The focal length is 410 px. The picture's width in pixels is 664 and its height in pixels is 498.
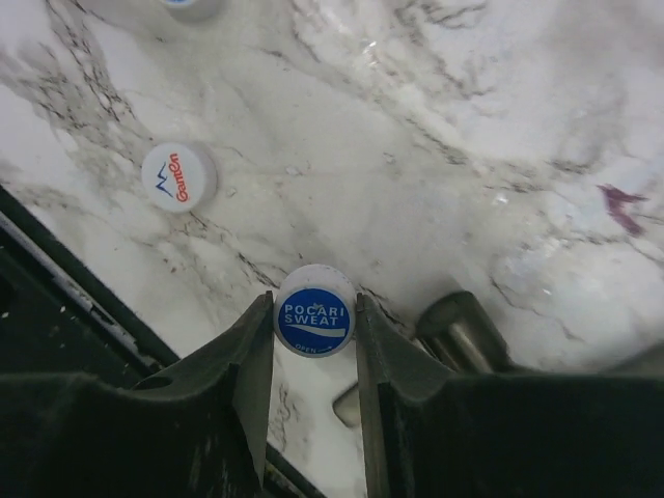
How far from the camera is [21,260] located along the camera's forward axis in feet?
0.710

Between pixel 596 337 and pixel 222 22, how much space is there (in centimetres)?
22.2

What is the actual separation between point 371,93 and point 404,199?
0.048 m

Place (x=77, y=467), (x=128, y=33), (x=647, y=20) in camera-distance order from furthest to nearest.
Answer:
(x=128, y=33) → (x=647, y=20) → (x=77, y=467)

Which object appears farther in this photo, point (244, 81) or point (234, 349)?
point (244, 81)

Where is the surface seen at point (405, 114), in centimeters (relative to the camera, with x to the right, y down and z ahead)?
(3.0, -5.9, 17.5)

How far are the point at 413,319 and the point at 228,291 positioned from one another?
0.303ft

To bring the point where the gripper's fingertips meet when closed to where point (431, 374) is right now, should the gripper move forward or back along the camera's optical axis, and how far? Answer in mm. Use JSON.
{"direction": "back", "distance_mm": 71}

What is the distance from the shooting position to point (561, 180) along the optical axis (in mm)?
174

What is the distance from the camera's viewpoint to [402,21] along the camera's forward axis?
0.167 metres

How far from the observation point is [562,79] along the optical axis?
165mm

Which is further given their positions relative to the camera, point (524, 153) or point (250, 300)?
point (250, 300)

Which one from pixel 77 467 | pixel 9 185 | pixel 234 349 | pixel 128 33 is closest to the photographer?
pixel 77 467

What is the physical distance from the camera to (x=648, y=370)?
17.4cm

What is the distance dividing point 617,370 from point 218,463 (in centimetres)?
19.5

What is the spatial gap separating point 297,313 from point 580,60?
0.151 meters

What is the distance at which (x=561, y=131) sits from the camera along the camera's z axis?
0.557ft

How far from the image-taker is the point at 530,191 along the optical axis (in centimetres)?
17.7

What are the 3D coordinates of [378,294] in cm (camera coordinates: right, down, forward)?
(2.1, 2.0, 19.6)

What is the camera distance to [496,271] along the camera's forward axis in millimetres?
187

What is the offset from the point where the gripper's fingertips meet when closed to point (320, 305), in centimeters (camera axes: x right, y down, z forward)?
(0.1, -0.1, -1.1)

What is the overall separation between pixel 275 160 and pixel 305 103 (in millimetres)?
29

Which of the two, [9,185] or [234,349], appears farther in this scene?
[9,185]

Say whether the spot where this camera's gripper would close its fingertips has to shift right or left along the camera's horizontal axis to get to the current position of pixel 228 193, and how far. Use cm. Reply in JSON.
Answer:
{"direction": "left", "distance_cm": 4.4}

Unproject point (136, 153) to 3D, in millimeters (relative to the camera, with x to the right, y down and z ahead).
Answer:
(-95, -47, 193)

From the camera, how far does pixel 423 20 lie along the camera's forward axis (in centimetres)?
16.6

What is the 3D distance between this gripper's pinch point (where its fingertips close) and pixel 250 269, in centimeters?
6.3
